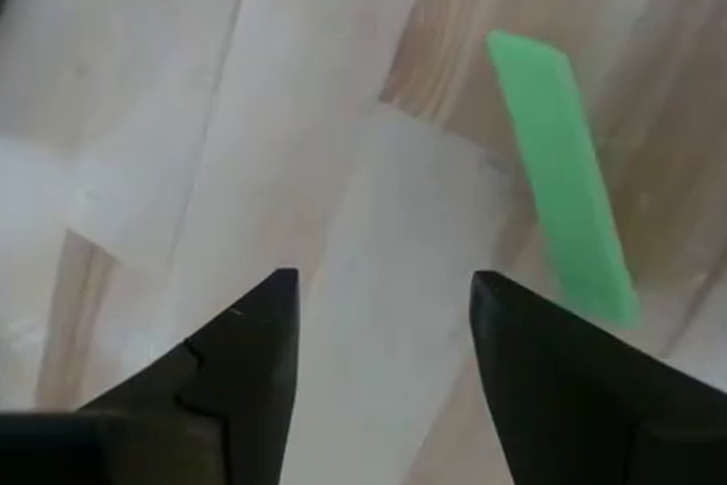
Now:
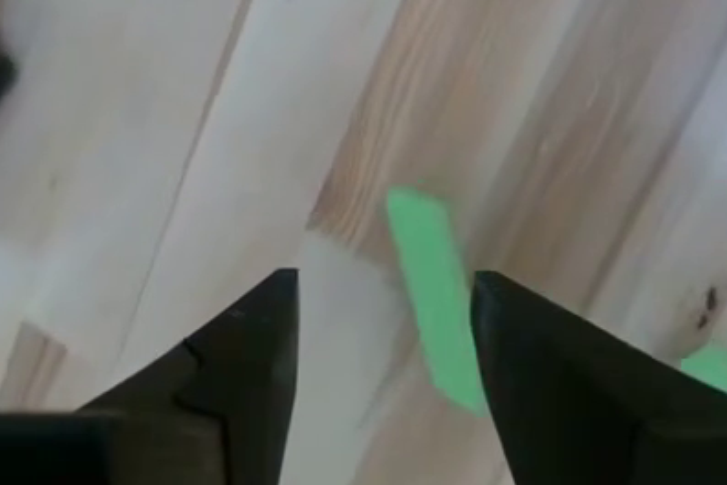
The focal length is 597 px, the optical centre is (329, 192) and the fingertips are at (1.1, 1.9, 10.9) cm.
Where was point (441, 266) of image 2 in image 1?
[566, 130]
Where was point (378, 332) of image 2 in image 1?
[476, 224]
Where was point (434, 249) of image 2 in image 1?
[555, 111]
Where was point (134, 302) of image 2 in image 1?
[182, 203]
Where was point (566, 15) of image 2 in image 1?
out of view
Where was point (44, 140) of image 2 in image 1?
[67, 19]
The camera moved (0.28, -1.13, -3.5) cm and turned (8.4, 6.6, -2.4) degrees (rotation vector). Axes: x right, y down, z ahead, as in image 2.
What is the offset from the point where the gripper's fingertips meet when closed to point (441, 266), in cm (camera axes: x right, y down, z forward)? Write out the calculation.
Same point in image 1: (566, 130)
Lens distortion: small
Without the rotation = (566, 130) rotated by (-8.4, -6.6, 2.4) degrees = (489, 227)
Disparity in x = 489 - 441 = 48 px
Pixels from centre = 489 - 329 = 160 px
Depth = (focal length × move right - pixels from centre × move ahead) / disparity = (597 × 0.28 - 160 × (-3.5)) / 48 = (167.16 - (-560)) / 48 = 727.16 / 48 = 15.1 cm
Right of the camera = (x - centre x) × depth / focal length = (441 - 329) × 15.1 / 597 = 2.8 cm
Down from the camera = (y - centre y) × depth / focal length = (266 - 192) × 15.1 / 597 = 1.9 cm
From the fingertips = (right, down, depth) - fingertips = (2.8, 1.9, 15.1) - (1.1, 1.9, 10.9) = (1.7, 0.0, 4.2) cm
Would closing now pinch that exact spot? no
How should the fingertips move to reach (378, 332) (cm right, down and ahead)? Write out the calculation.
Same point in image 1: (476, 224)
Lens distortion: small
Without the rotation = (476, 224) rotated by (-8.4, -6.6, 2.4) degrees = (403, 316)
Disparity in x = 403 - 378 = 25 px
Pixels from centre = 403 - 329 = 74 px
Depth = (focal length × move right - pixels from centre × move ahead) / disparity = (597 × 0.28 - 74 × (-3.5)) / 25 = (167.16 - (-259)) / 25 = 426.16 / 25 = 17.0 cm
Right of the camera = (x - centre x) × depth / focal length = (378 - 329) × 17.0 / 597 = 1.4 cm
Down from the camera = (y - centre y) × depth / focal length = (332 - 192) × 17.0 / 597 = 4.0 cm
From the fingertips = (right, down, depth) - fingertips = (1.4, 4.0, 17.0) - (1.1, 1.9, 10.9) = (0.3, 2.1, 6.1) cm
Would closing now pinch that exact spot? no
